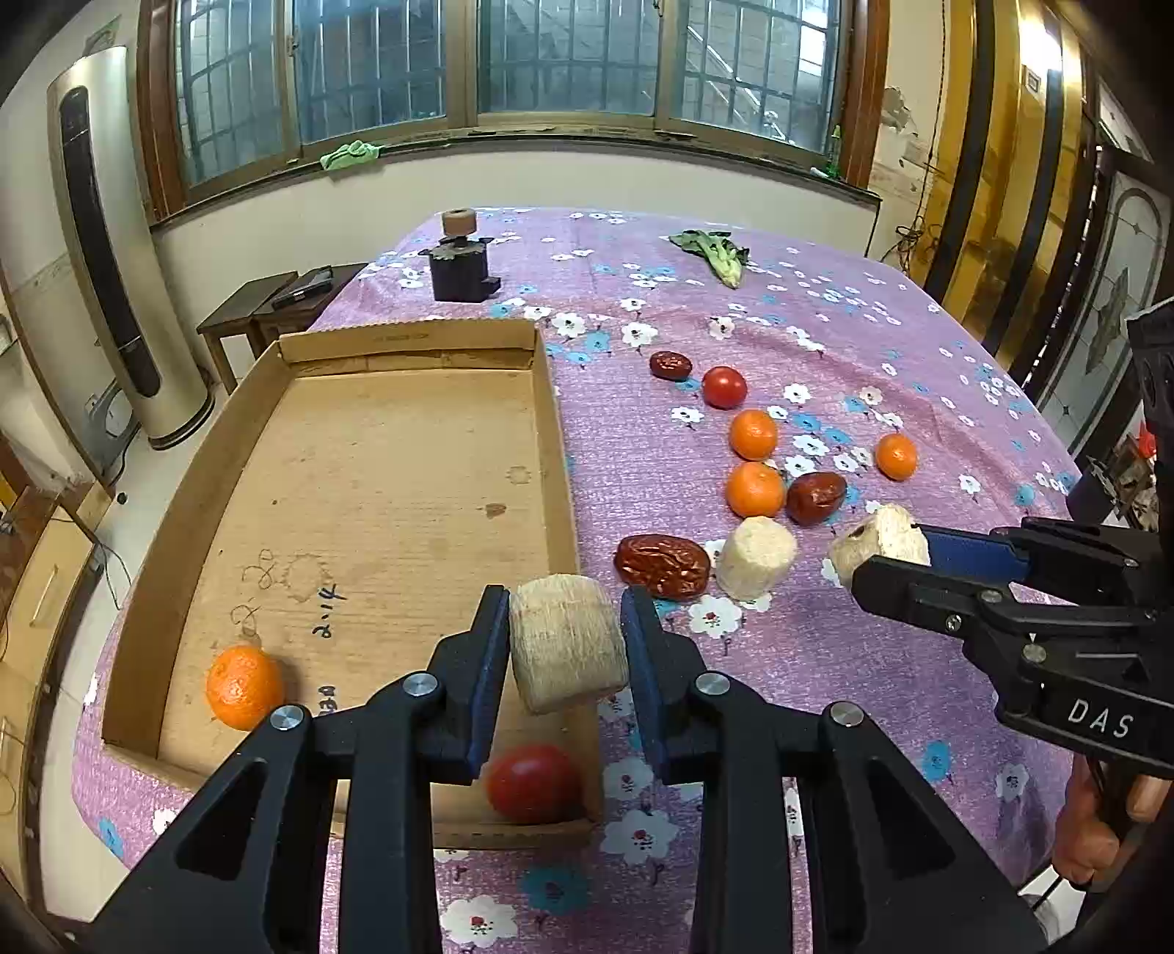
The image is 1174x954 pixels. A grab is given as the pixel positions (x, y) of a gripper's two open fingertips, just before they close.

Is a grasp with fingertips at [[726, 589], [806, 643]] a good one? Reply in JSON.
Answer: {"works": false, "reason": "finger_hits_object"}

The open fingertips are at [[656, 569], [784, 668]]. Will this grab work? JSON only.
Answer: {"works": false, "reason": "misses"}

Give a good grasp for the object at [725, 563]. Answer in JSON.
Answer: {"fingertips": [[705, 537], [794, 598]]}

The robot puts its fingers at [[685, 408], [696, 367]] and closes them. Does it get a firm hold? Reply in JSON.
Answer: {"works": false, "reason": "slips"}

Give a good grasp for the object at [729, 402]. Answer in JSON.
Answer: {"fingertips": [[682, 381], [762, 411]]}

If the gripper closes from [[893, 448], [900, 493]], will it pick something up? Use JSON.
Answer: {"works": true}

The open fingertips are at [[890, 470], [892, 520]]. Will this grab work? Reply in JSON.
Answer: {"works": false, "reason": "finger_hits_object"}

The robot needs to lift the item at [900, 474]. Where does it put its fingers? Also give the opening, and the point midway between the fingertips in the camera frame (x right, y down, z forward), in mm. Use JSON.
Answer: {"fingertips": [[861, 448], [919, 479]], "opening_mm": 54, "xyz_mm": [236, -13, 266]}

